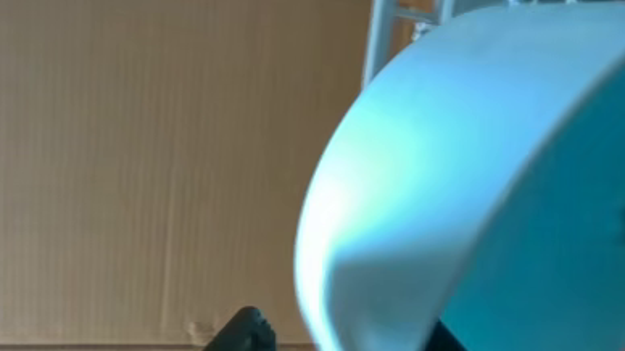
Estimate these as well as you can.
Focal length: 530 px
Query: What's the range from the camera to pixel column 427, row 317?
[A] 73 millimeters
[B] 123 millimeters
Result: [A] 73 millimeters
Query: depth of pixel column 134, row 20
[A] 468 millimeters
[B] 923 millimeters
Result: [A] 468 millimeters
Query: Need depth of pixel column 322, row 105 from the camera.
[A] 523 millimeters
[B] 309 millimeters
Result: [A] 523 millimeters
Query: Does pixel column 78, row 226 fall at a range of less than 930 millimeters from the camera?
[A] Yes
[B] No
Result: [A] Yes
